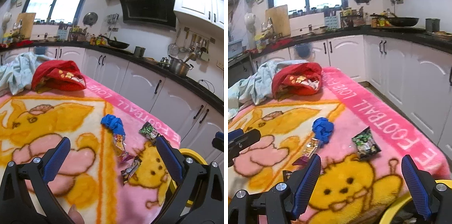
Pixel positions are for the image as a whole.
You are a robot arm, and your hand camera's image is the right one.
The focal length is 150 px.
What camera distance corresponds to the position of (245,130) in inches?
17.30

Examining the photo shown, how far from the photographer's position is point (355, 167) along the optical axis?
272 millimetres

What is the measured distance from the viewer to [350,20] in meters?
1.778

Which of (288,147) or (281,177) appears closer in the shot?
(281,177)

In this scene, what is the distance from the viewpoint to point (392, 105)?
1.357 meters

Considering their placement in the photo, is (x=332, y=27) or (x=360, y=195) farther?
(x=332, y=27)

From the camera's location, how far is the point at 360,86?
585mm

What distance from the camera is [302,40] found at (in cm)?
139.7

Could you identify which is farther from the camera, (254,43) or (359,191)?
(254,43)

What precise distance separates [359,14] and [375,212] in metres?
2.213

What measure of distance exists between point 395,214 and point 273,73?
2.156 ft

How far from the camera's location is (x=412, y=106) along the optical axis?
101.0 centimetres

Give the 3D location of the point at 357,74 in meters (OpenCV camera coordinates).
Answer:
(0.204, -0.457, 1.736)

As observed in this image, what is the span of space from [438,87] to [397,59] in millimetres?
451

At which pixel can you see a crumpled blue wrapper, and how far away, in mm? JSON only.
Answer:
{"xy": [323, 129], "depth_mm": 349}

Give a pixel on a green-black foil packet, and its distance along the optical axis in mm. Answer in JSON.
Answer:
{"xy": [366, 144], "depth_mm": 305}

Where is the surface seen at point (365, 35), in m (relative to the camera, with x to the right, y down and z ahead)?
(0.255, -0.844, 1.474)

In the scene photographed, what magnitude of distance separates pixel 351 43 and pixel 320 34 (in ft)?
1.388

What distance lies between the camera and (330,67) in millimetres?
863
